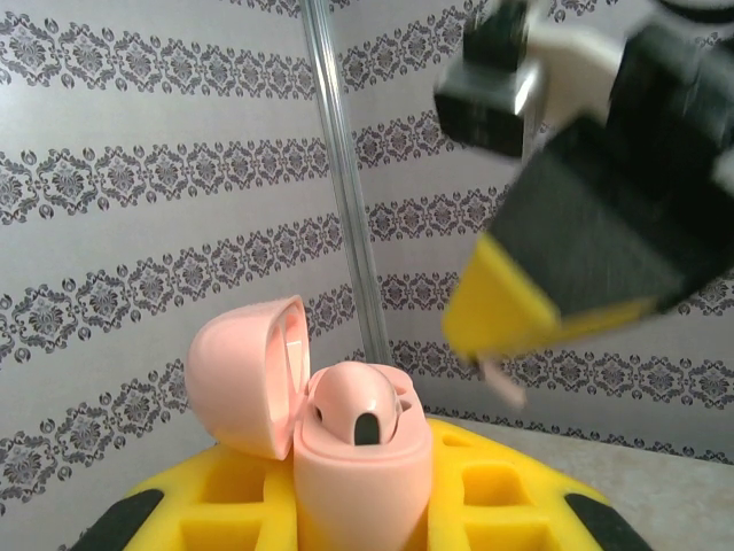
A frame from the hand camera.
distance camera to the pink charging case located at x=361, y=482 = 7cm
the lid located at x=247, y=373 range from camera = 7cm
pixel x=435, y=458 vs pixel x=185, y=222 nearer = pixel x=435, y=458
